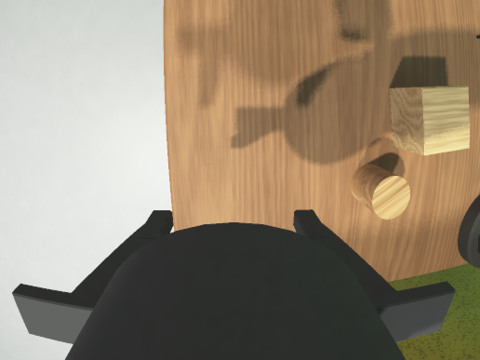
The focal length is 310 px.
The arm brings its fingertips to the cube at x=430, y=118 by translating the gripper 139 mm to the right, 46 mm up and 52 mm forward.
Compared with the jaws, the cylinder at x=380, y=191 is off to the right.
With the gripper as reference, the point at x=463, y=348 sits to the right.
